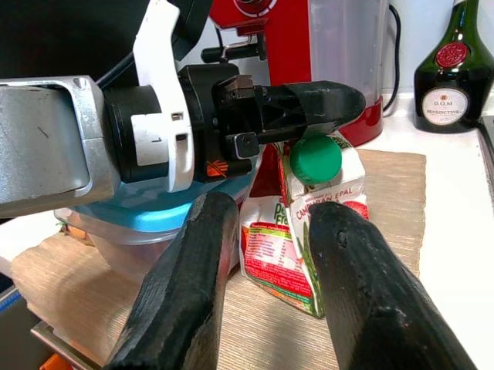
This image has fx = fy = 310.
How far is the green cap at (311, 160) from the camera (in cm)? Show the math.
Real size ≈ 3.1 cm
Endpoints: (290, 165), (341, 155)
Size in the image = √((341 - 290)² + (165 - 155)²) = 52 px
Distance from the camera = focal length · real size / size in the image = 310 · 3.1 / 52 = 18.5 cm
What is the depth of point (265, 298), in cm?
20.8
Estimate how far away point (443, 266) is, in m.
0.23
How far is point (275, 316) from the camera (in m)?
0.19
